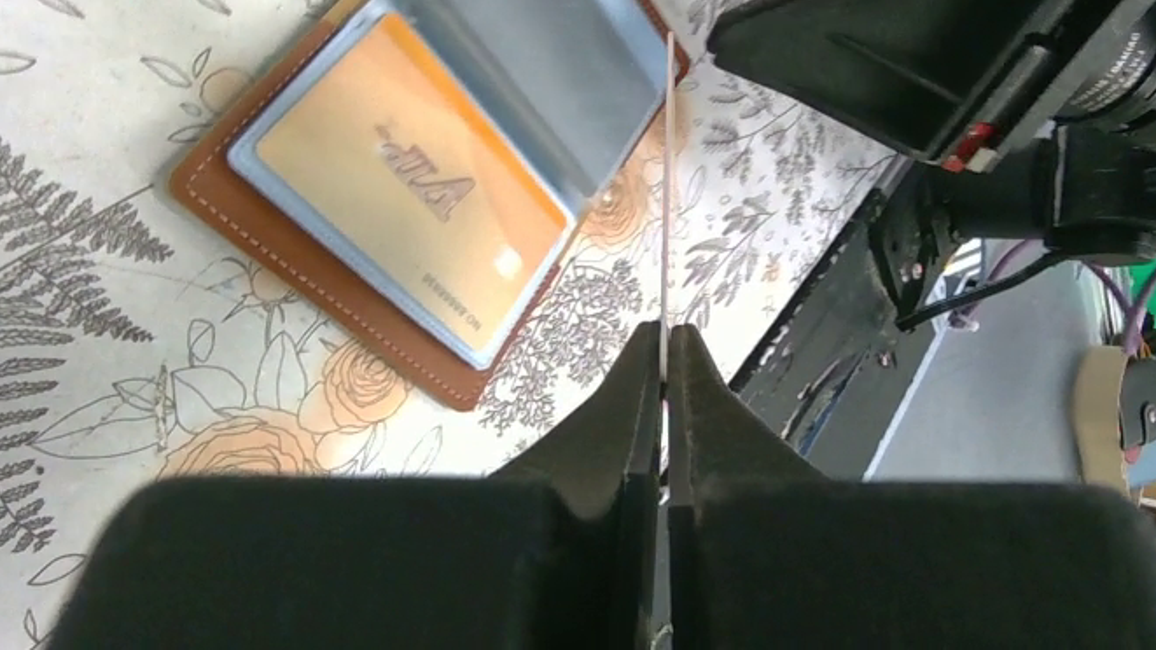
The maximum extent of the yellow-orange VIP credit card is roughly 0.087 m.
The yellow-orange VIP credit card has a width of 0.058 m.
